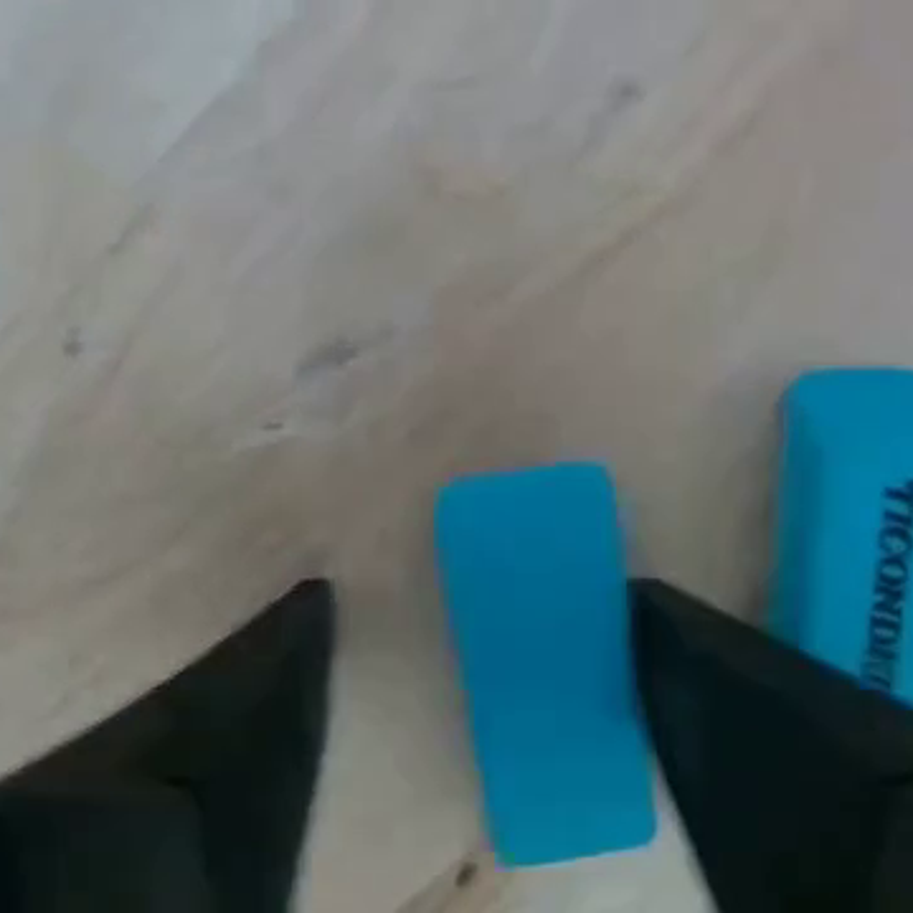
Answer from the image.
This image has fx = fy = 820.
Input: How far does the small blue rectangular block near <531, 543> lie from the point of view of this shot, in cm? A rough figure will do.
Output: 9 cm.
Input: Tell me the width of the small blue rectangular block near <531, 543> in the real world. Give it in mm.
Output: 19 mm.
